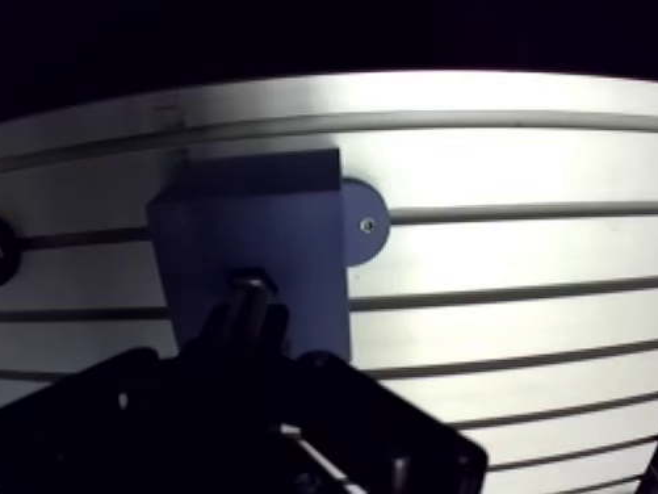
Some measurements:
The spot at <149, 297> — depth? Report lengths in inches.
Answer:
10.9 inches
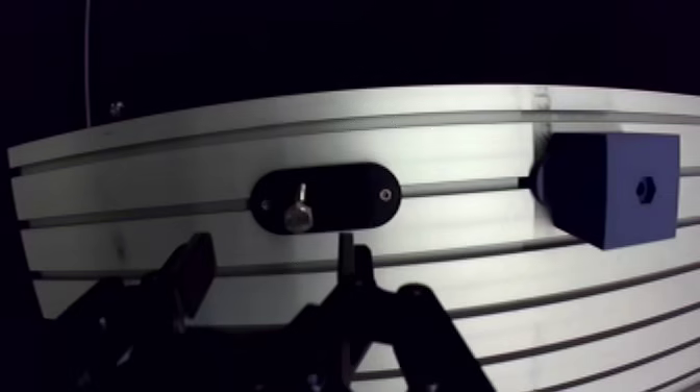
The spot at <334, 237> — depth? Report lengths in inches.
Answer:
11.3 inches
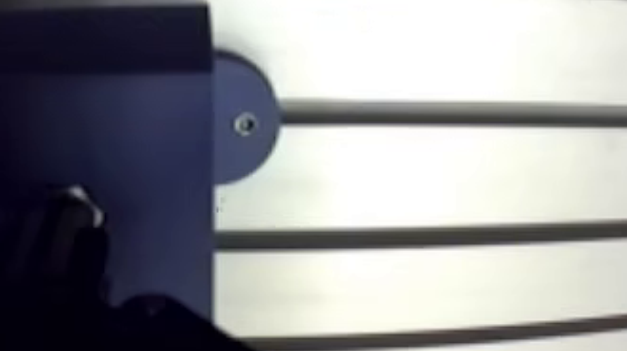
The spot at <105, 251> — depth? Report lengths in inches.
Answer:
6.3 inches
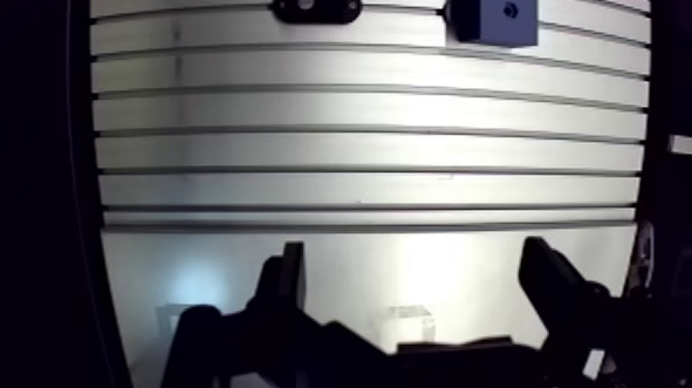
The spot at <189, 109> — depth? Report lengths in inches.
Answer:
20.6 inches
